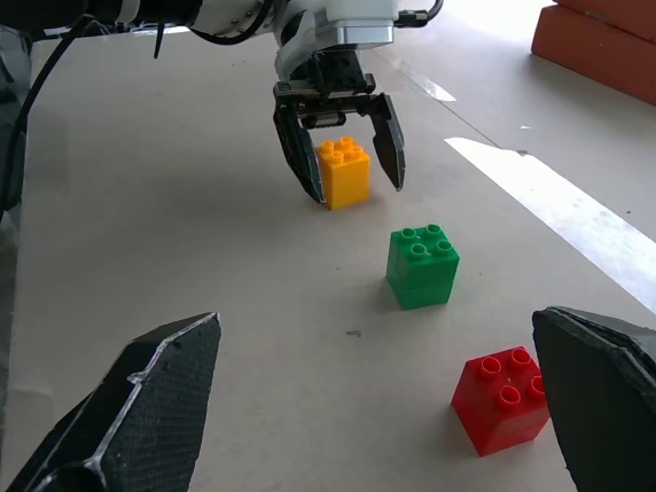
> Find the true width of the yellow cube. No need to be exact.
Approx. 34 mm.
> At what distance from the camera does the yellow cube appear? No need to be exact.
Approx. 312 mm.
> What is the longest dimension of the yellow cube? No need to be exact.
Approx. 48 mm.
